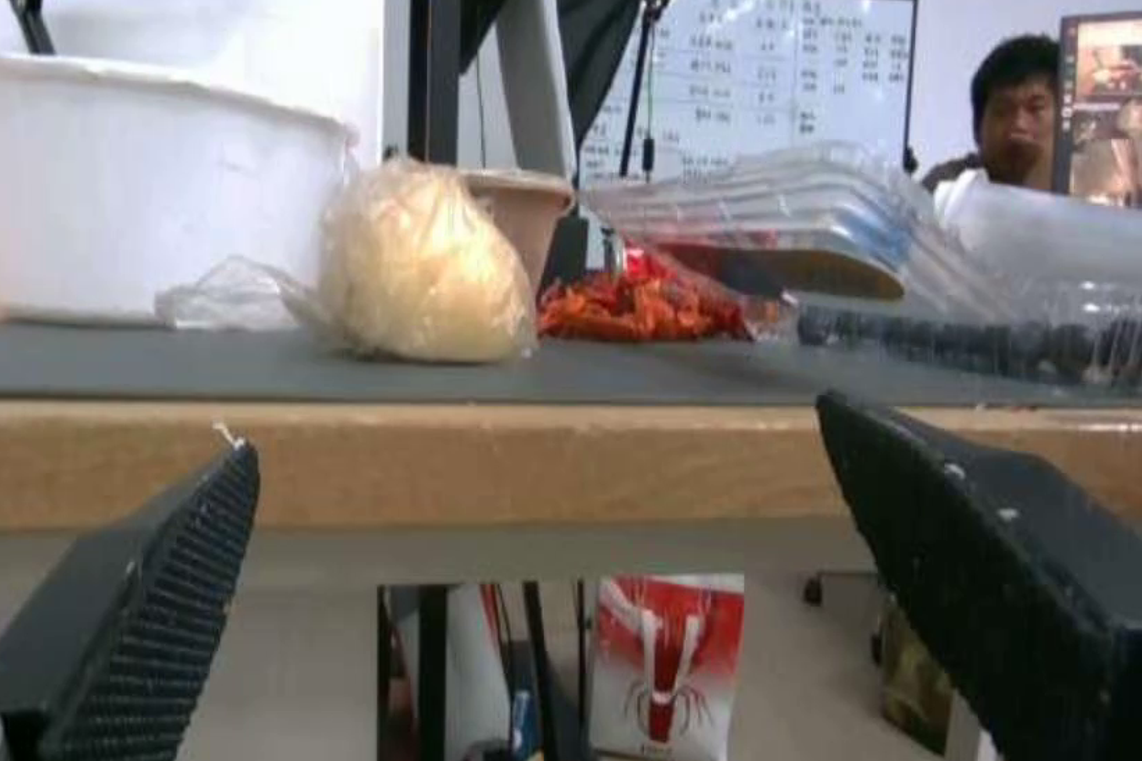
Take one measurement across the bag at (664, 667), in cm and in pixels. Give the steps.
Real size ~ 27.9 cm
Edges: (594, 661), (734, 673)
Apparent size = sqrt((734 - 594)**2 + (673 - 661)**2) = 141 px
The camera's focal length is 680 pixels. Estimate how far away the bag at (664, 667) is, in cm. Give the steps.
Depth = focal length * real size / apparent size = 680 * 27.9 / 141 = 134.6 cm
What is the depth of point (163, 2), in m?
0.722
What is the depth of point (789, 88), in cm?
270.9
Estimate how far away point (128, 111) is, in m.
0.296
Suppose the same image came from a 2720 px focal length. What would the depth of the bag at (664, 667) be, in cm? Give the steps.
Depth = focal length * real size / apparent size = 2720 * 27.9 / 141 = 538.2 cm
